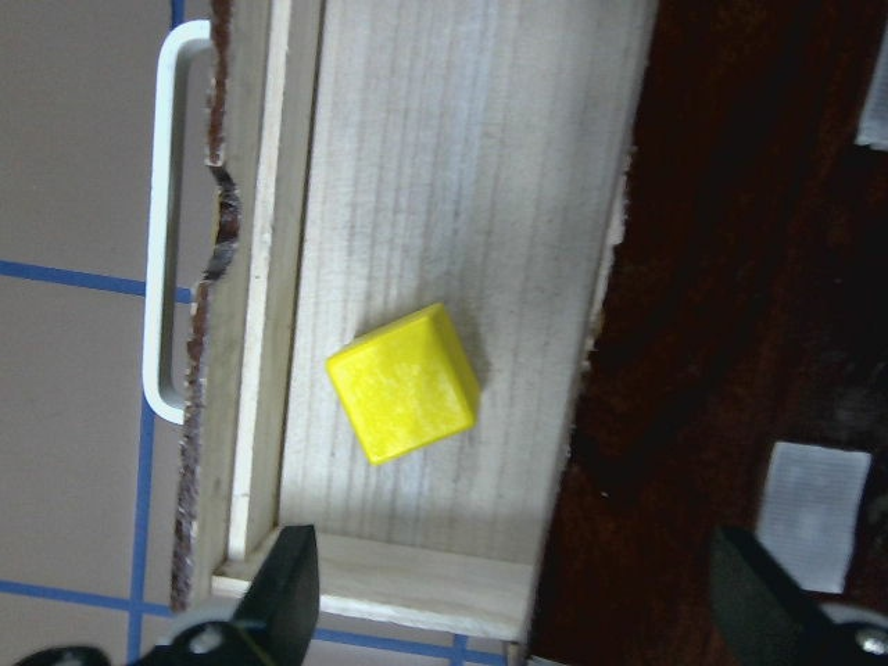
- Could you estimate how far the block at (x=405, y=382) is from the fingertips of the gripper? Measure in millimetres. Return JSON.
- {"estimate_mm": 107}
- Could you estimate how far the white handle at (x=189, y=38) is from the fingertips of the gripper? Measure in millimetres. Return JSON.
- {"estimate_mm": 213}
